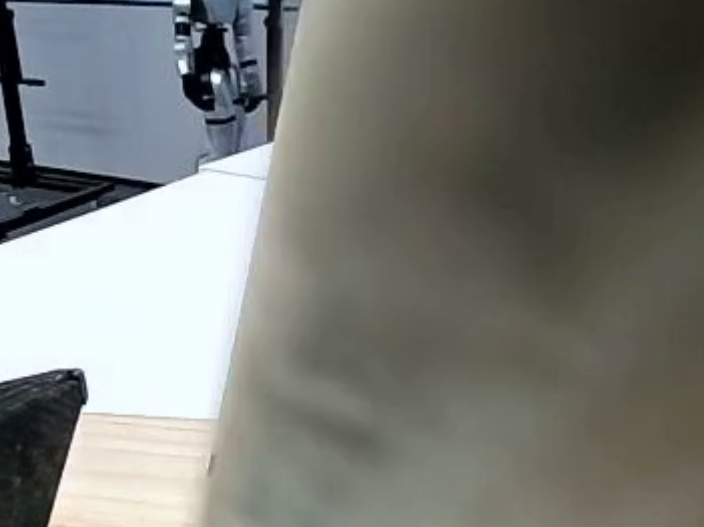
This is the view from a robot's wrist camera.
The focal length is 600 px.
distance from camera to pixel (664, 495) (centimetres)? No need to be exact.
6 centimetres

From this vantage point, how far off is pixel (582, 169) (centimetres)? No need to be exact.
5 centimetres

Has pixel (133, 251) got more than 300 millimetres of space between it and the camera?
yes

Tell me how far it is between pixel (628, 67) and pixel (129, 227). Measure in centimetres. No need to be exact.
64 centimetres

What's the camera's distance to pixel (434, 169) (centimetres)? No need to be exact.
5 centimetres

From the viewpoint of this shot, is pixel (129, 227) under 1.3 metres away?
yes

